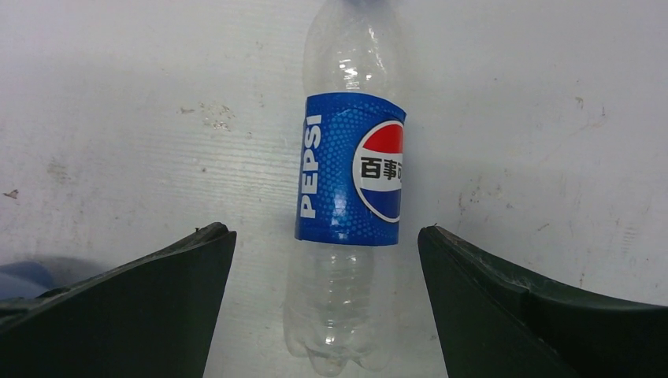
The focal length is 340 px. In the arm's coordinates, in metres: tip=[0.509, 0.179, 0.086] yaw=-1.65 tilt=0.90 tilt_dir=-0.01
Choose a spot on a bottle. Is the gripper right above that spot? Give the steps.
Bottle: at (339, 323)
Going straight down, the gripper lands at: (328, 226)
Gap right in the picture ≈ 0.003 m
Gap up in the picture ≈ -0.067 m
Picture right, in the arm's axes = (cos(yaw), sin(yaw)) = (cos(-1.65), sin(-1.65)) = (-0.079, -0.997)
Picture up, in the arm's axes = (-sin(yaw), cos(yaw)) = (0.997, -0.079)
Move = gap right · picture right + gap up · picture up = 0.003 · (-0.079, -0.997) + (-0.067) · (0.997, -0.079) = (-0.067, 0.002) m
New position = tip + move = (0.509, 0.179) + (-0.067, 0.002) = (0.442, 0.181) m
Distance to move = √((-0.067)² + 0.002²) = 0.067 m
Lined up (within 0.02 m)? 0.067 ≥ 0.02, so no
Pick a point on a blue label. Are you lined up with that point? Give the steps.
Blue label: at (349, 201)
Going straight down, the gripper lands at: (328, 226)
Gap right in the picture ≈ 0.011 m
Gap up in the picture ≈ 0.013 m
Picture right, in the arm's axes = (cos(yaw), sin(yaw)) = (cos(-1.65), sin(-1.65)) = (-0.079, -0.997)
Picture up, in the arm's axes = (-sin(yaw), cos(yaw)) = (0.997, -0.079)
Move = gap right · picture right + gap up · picture up = 0.011 · (-0.079, -0.997) + 0.013 · (0.997, -0.079) = (0.012, -0.012) m
New position = tip + move = (0.509, 0.179) + (0.012, -0.012) = (0.521, 0.167) m
Distance to move = √(0.012² + (-0.012)²) = 0.017 m
Lined up (within 0.02 m)? 0.017 < 0.02, so yes
